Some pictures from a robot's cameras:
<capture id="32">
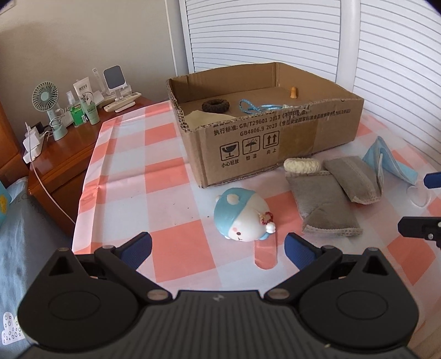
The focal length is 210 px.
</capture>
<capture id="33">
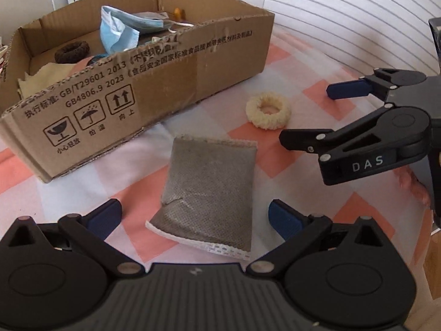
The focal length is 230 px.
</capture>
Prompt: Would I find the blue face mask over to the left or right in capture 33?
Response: left

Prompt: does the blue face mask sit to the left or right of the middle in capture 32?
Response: right

